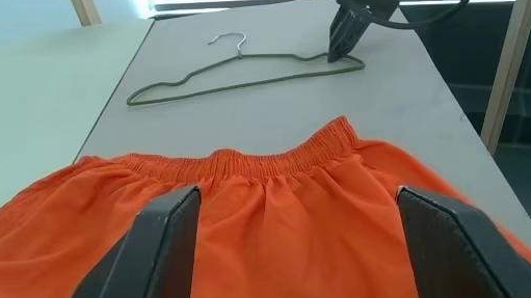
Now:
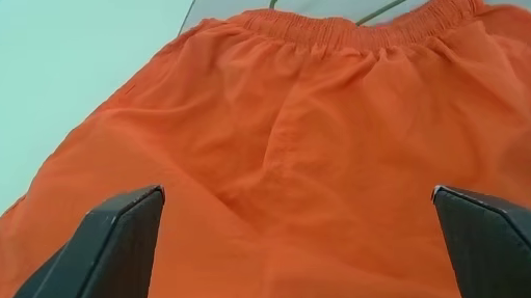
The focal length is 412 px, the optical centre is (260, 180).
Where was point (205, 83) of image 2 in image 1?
[80, 224]
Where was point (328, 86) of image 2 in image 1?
[218, 225]
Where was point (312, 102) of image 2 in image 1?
[199, 244]
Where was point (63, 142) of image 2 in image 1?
out of view
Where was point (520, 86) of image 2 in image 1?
hidden
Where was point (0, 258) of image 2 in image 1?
out of view
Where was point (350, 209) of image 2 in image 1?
out of view
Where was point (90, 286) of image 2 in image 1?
on the gripper
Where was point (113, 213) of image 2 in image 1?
on the gripper
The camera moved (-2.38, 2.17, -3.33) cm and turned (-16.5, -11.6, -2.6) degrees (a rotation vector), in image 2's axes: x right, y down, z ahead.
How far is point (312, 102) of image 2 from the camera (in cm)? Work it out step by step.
Same point in image 1: (199, 244)
Lens distortion: small
Without the rotation = (199, 244) rotated by (16.5, 11.6, 2.6) degrees = (283, 123)
Shift in x = 283 − 312 = -29 px
Pixels from centre = 283 − 260 = 23 px
Depth = (focal length × move right − pixels from centre × move ahead) / shift = (412 × (-2.38) − 23 × (-3.33)) / (-29) = (-980.56 − (-76.59)) / (-29) = -903.97 / (-29) = 31.2 cm
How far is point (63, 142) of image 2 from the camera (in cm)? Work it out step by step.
Same point in image 1: out of view, so can't triangulate
Depth by eye ≈ 36.3 cm
